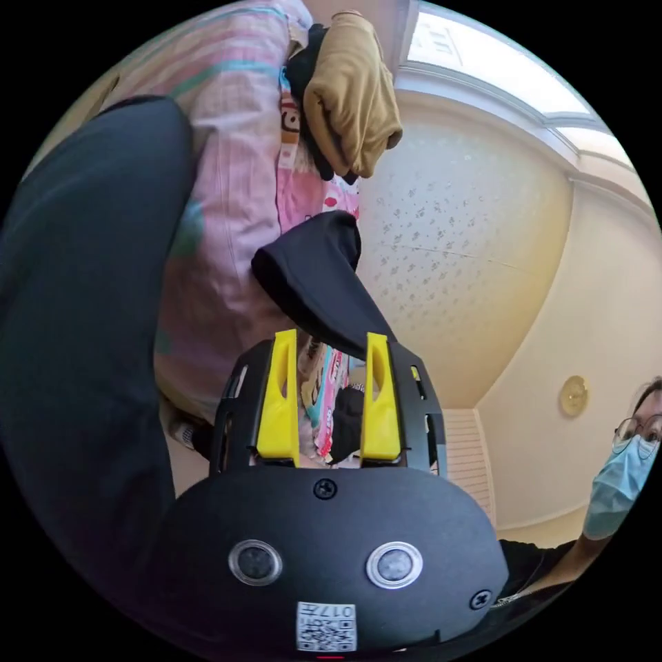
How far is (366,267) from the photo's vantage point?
2.01m

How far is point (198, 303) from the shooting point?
269 millimetres

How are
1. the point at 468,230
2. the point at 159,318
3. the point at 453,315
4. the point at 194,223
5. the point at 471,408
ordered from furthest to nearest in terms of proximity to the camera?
1. the point at 471,408
2. the point at 453,315
3. the point at 468,230
4. the point at 159,318
5. the point at 194,223

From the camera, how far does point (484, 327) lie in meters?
2.11

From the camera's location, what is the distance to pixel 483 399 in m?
2.78

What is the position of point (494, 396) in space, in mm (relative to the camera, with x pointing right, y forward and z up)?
(2657, 2514, -951)

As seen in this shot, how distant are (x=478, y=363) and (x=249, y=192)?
126.84 inches

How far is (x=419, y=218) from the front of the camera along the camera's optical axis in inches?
62.40

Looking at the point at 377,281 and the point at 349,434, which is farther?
the point at 377,281

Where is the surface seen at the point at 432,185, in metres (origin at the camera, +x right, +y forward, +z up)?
(0.913, 1.347, 1.431)

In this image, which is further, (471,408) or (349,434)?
(471,408)

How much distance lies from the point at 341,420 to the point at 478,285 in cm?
208.0

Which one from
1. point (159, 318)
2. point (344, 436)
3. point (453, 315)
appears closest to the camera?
point (159, 318)

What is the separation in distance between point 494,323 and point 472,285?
0.68 meters

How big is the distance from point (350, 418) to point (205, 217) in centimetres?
116.4

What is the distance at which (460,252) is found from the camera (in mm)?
1675

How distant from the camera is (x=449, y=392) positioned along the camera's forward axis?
2879 mm

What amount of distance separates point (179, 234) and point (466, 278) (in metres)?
2.40

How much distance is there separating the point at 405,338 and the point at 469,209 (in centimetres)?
169.5

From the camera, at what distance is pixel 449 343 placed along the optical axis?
2352mm

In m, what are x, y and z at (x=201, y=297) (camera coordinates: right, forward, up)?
(-0.209, 0.264, 0.065)

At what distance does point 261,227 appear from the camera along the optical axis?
271 mm

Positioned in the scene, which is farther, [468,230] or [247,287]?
[468,230]
